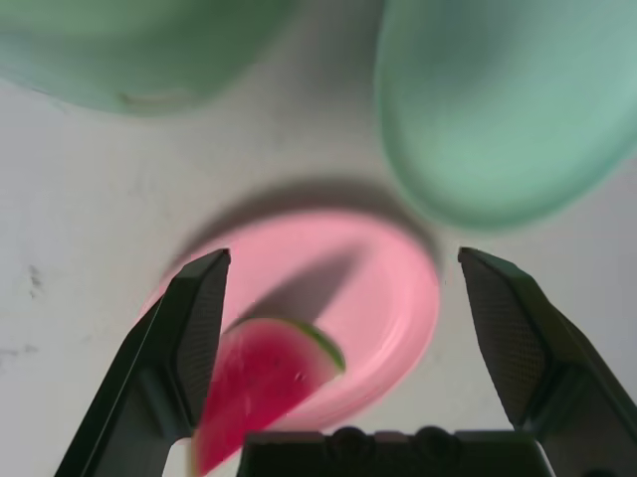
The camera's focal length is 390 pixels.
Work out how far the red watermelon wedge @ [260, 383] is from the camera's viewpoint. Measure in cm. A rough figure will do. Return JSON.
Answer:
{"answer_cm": 23}
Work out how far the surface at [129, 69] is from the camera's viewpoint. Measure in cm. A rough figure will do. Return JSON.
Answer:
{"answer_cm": 17}
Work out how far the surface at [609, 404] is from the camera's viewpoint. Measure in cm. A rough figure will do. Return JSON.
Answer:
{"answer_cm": 7}
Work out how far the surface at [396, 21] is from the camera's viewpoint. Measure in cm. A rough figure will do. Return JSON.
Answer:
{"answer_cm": 18}
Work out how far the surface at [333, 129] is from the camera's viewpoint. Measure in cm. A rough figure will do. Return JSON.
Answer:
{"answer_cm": 21}
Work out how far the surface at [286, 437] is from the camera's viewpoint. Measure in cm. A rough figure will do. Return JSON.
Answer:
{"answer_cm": 6}
